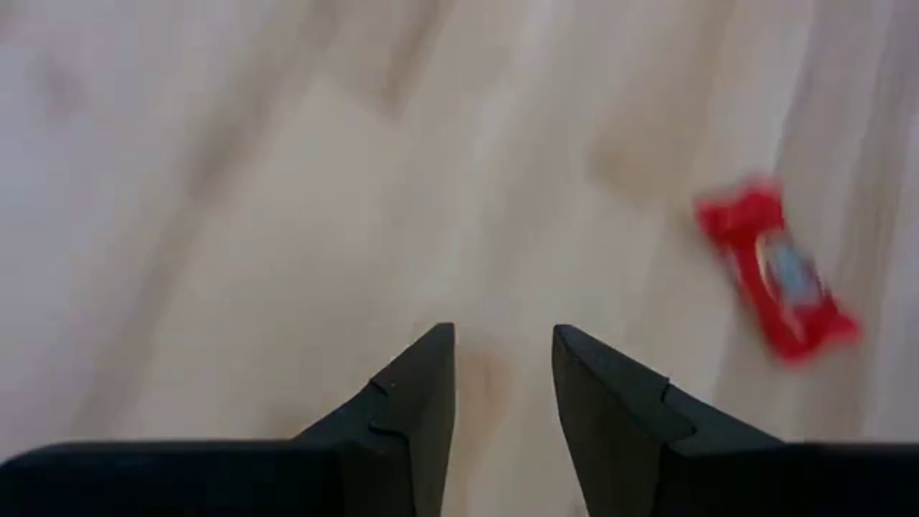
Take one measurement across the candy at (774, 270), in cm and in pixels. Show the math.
Actual size ≈ 3.3 cm
Edges: (740, 290), (803, 254)
Size in pixels = √((803 - 740)² + (290 - 254)²) = 73 px
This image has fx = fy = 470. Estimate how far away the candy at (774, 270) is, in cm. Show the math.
Depth = focal length × actual size / size in pixels = 470 × 3.3 / 73 = 21.2 cm
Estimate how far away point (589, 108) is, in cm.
22.3
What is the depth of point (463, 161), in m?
0.210
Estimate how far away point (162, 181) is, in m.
0.189
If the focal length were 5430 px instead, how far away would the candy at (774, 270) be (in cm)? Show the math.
Depth = focal length × actual size / size in pixels = 5430 × 3.3 / 73 = 245.5 cm
